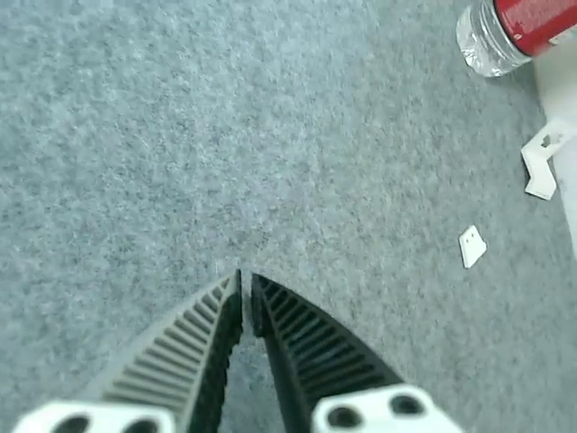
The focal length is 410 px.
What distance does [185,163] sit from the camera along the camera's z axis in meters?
0.174

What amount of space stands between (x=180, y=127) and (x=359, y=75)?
0.378ft

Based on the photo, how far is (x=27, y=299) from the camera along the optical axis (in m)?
0.138

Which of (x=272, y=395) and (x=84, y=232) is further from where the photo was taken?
(x=272, y=395)

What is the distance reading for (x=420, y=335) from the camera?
0.784ft

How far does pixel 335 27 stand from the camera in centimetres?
23.2

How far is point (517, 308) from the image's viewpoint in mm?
296

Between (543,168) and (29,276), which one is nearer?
(29,276)

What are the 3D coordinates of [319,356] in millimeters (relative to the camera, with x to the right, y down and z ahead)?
(9, 32, 91)

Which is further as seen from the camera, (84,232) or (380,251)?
(380,251)

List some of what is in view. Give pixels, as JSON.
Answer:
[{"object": "clear bottle", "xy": [502, 37]}]

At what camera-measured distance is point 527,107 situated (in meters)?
0.333

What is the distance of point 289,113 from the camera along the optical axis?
20.6cm

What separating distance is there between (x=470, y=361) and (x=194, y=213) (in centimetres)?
20.2

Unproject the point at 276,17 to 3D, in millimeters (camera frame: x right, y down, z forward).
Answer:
(-1, -98, 210)

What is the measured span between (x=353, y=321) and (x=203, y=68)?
14.4cm

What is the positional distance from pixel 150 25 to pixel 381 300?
0.580 ft

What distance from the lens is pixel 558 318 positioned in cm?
32.1
